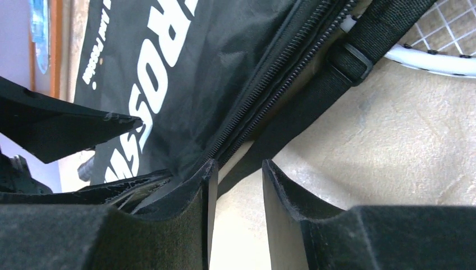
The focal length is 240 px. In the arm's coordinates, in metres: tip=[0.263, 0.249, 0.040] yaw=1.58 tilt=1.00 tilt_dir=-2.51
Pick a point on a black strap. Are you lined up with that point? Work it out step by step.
Black strap: pixel (390, 16)
Spot straight below the gripper: (267, 156)
Gap right in the picture ~ 0.073 m
Gap up in the picture ~ 0.073 m
Picture right, in the arm's axes = (cos(yaw), sin(yaw)) = (cos(1.58), sin(1.58)) = (-0.009, 1.000)
Picture up, in the arm's axes = (-sin(yaw), cos(yaw)) = (-1.000, -0.009)
Move = gap right * picture right + gap up * picture up = 0.073 * (-0.009, 1.000) + 0.073 * (-1.000, -0.009) = (-0.074, 0.072) m
New position = tip + move = (0.263, 0.249) + (-0.074, 0.072) = (0.189, 0.321) m
Distance to move = sqrt((-0.074)**2 + 0.072**2) = 0.103 m
Lined up (within 0.02 m)? 0.103 >= 0.02, so no
